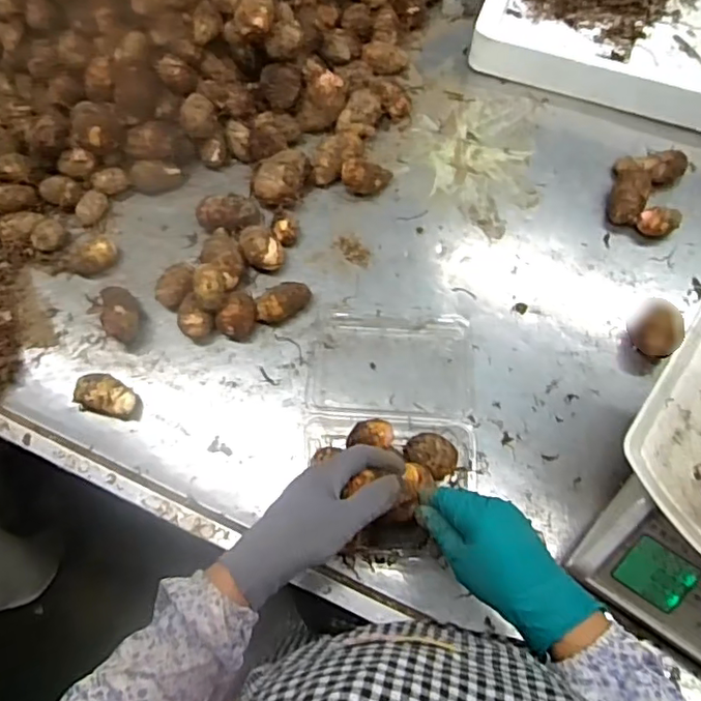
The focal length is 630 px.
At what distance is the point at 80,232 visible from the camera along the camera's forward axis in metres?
0.773

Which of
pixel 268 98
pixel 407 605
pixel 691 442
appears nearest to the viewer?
pixel 691 442

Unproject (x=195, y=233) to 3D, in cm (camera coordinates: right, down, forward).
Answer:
(-19.2, -14.5, 77.6)

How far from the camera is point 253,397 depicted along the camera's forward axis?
2.275ft

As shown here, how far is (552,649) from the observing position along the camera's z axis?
43.0 cm

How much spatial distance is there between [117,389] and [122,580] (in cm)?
102.2

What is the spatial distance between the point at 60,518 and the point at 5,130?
3.160 feet

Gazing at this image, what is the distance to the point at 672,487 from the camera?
53.1 centimetres

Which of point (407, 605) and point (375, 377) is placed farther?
point (375, 377)

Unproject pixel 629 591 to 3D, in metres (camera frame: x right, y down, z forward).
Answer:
(0.256, 0.222, 0.575)

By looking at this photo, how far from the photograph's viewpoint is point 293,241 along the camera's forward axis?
2.462ft

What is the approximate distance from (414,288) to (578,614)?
402mm

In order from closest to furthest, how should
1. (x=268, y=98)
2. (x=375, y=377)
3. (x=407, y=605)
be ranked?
(x=407, y=605) → (x=375, y=377) → (x=268, y=98)

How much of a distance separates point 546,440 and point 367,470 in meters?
0.248

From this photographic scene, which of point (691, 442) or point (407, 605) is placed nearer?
point (691, 442)

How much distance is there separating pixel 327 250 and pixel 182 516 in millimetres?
346

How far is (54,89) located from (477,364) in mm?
629

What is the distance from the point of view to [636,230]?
0.755m

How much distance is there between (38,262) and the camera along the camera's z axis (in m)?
0.755

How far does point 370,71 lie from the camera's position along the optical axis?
832 millimetres

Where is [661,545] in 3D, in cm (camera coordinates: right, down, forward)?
(27.7, 17.4, 55.8)

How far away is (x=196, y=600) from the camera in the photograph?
1.411 ft

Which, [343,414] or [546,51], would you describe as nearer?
[343,414]
